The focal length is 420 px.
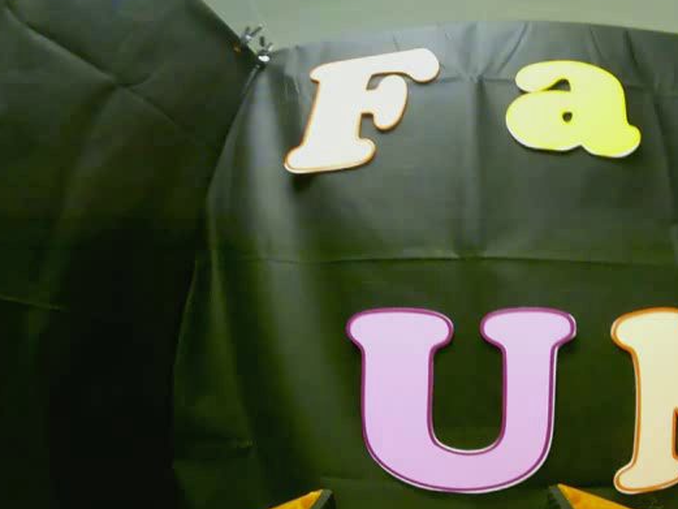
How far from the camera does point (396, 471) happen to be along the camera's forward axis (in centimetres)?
49.1

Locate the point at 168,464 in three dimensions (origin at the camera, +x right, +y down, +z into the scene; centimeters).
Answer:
(-33.7, 40.6, 61.3)

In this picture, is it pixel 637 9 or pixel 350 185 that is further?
pixel 637 9

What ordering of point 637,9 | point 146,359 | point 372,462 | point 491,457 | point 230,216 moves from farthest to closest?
point 637,9
point 230,216
point 146,359
point 372,462
point 491,457

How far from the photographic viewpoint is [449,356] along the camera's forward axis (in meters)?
0.513

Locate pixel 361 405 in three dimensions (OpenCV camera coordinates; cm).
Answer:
(2.3, 23.8, 54.0)

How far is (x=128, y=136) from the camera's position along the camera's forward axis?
22.51 inches

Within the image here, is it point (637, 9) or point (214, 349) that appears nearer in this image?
point (214, 349)

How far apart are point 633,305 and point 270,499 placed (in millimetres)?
665

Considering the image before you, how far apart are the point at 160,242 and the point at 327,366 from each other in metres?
0.361

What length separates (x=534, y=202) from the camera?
1.765 feet

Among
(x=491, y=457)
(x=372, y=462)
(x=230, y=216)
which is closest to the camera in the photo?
(x=491, y=457)

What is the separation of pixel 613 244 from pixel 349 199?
16.04 inches

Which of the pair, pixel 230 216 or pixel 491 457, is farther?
pixel 230 216

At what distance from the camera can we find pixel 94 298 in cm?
52.2

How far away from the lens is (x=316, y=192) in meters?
0.683

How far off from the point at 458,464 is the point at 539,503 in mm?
131

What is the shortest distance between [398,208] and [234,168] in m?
0.359

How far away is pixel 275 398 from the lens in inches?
23.90

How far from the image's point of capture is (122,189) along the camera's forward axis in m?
0.573

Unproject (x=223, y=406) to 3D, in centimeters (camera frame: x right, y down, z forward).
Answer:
(-21.1, 28.4, 64.4)

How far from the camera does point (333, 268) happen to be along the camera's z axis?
62.2 centimetres

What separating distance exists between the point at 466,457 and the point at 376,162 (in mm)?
525
